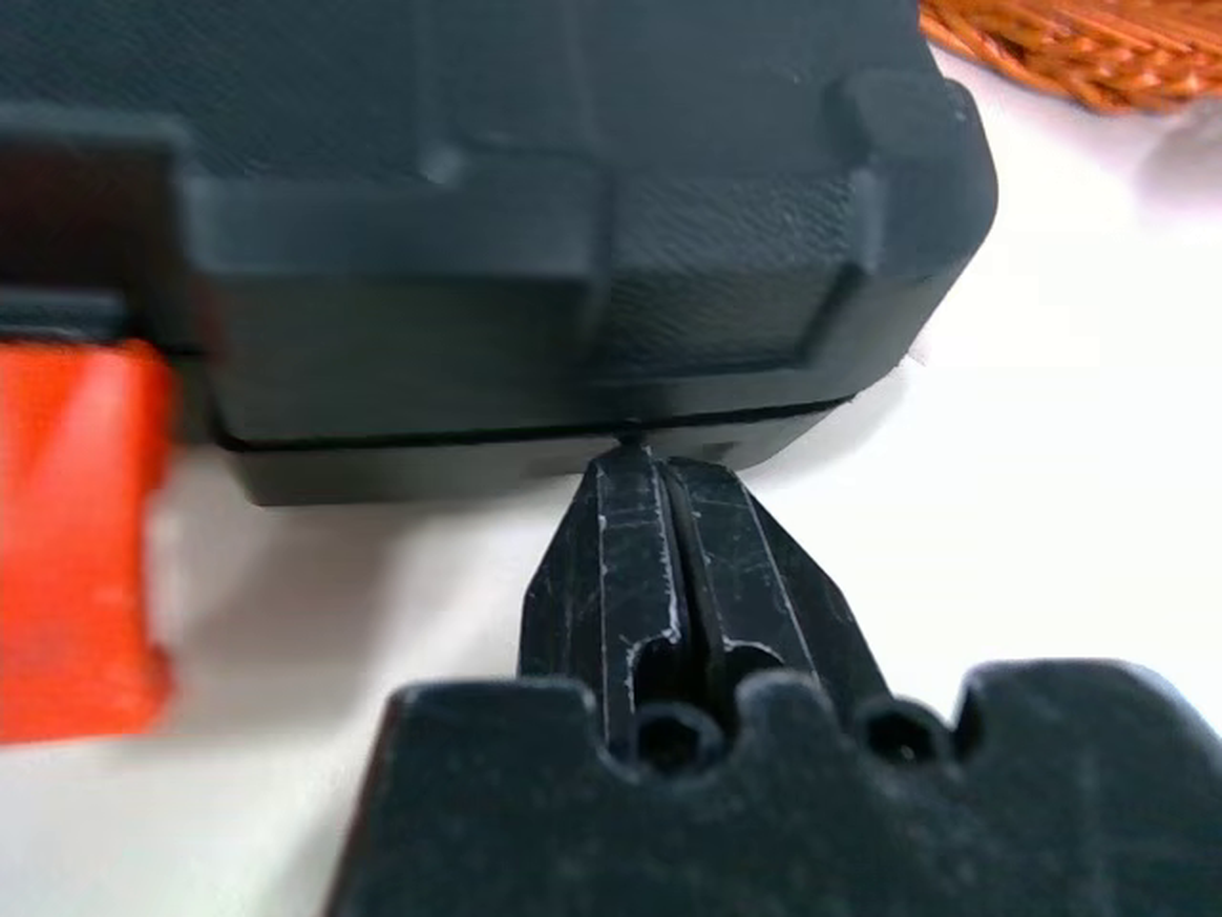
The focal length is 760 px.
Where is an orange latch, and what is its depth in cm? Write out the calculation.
Location: (83, 409)
Endpoints: (84, 346), (84, 734)
Size in pixels = 734 - 346 = 388 px
Actual size ≈ 3.5 cm
Distance = focal length · actual size / size in pixels = 760 · 3.5 / 388 = 6.9 cm
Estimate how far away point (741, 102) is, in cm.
8.1
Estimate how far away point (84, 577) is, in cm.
6.6
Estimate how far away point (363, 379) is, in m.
0.078
